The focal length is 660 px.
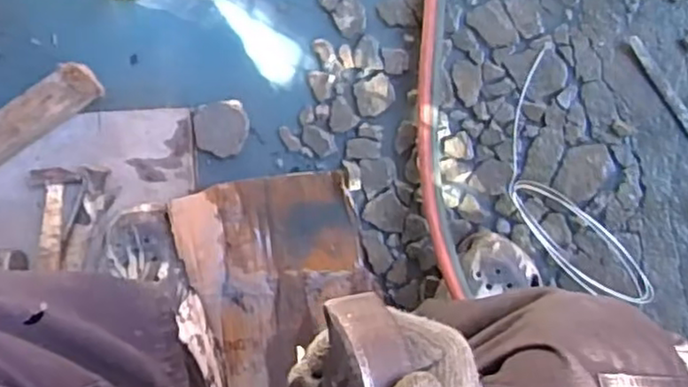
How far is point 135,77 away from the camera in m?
0.822

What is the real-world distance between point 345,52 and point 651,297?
1.407ft

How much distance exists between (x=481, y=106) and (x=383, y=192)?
14.7 cm

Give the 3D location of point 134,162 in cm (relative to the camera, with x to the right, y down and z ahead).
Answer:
(-23.7, -3.9, 80.4)

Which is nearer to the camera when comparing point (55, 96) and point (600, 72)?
point (600, 72)

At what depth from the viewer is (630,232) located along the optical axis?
0.683 metres

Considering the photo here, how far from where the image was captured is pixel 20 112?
787mm

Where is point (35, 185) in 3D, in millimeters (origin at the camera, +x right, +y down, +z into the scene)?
(-354, -13, 831)

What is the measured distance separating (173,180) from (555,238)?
44.2cm

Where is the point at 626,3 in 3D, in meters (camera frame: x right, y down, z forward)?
(0.306, -0.205, 0.658)

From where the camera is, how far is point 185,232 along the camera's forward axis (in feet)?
2.449

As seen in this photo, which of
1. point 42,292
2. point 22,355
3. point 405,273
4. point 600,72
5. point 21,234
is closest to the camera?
point 22,355

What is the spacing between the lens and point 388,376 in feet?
0.852

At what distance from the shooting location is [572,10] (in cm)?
67.2

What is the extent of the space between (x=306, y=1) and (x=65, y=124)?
1.041ft

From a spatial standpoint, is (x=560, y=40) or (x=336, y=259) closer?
(x=560, y=40)

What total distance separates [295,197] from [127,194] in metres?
0.198

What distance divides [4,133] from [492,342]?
66.2cm

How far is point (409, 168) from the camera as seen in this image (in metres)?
0.734

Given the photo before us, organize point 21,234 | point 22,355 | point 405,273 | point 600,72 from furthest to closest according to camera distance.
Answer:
1. point 21,234
2. point 405,273
3. point 600,72
4. point 22,355

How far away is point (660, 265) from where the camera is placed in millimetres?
682

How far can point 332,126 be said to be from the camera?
29.54 inches

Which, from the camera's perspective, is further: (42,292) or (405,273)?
(405,273)
